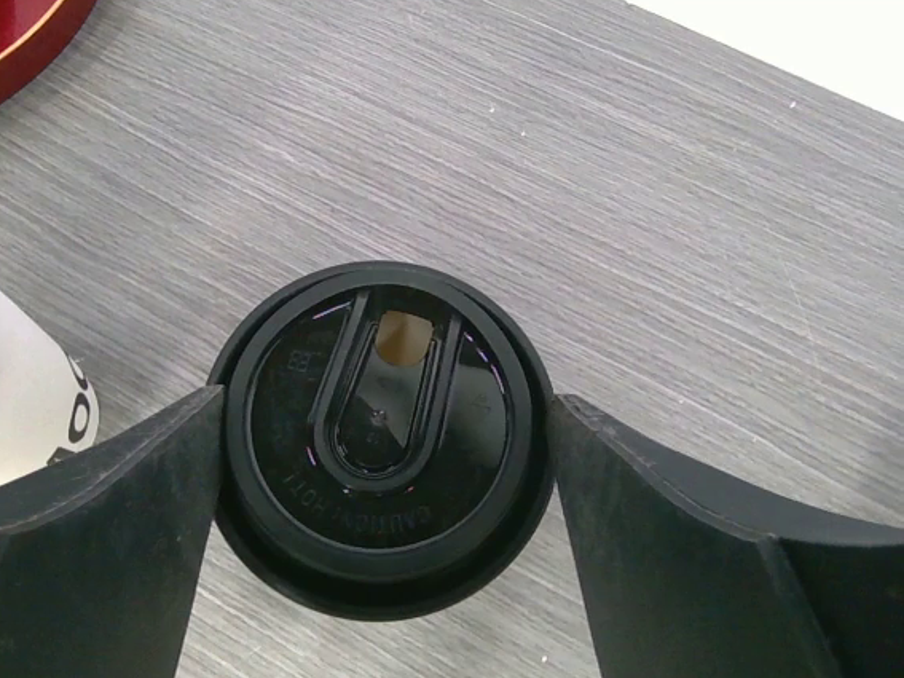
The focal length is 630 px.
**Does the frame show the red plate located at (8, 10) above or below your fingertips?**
above

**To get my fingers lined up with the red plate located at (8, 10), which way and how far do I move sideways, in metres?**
left by 0.207m

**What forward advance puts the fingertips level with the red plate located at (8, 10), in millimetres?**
around 264mm

